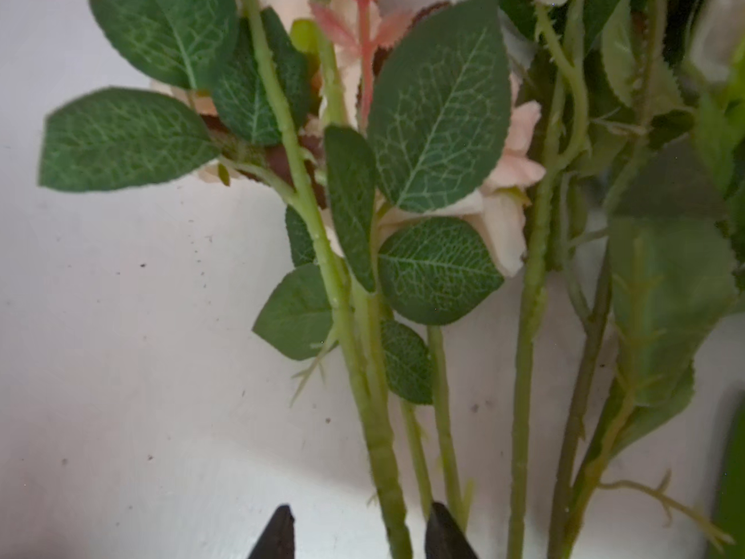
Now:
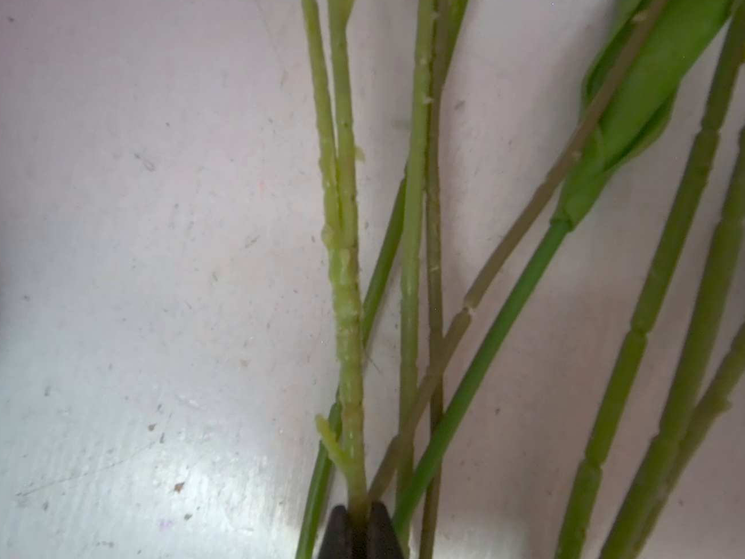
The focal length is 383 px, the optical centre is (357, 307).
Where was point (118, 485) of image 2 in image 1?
out of view
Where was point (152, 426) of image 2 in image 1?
out of view
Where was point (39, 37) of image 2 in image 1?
[171, 476]
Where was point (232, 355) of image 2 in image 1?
out of view
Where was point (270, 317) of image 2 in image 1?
out of view
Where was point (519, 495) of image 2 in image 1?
out of view
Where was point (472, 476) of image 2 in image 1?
out of view
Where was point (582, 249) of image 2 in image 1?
out of view
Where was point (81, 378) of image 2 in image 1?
out of view
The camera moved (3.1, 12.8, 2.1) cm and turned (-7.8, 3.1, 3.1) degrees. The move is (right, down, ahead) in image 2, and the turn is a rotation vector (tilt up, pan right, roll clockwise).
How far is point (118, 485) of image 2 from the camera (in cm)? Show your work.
Match in image 1: out of view, so can't triangulate
Depth by eye ~ 12.9 cm
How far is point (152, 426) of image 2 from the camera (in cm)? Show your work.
Match in image 1: out of view, so can't triangulate
Depth by eye ~ 12.8 cm
